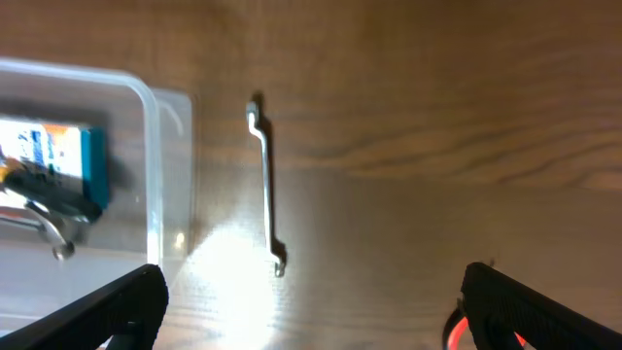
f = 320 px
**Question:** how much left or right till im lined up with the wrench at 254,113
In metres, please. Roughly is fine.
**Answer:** 0.05 metres left.

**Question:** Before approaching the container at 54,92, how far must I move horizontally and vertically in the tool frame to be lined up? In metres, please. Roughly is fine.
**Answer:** 0.22 metres left, then 0.02 metres up.

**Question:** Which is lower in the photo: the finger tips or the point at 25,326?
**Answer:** The point at 25,326.

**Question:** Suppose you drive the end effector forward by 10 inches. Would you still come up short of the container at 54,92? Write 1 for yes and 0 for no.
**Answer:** 0

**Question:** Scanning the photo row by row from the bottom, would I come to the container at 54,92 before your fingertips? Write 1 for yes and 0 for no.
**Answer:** 0.

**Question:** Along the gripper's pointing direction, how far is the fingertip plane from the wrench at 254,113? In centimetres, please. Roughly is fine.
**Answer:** 20 centimetres.

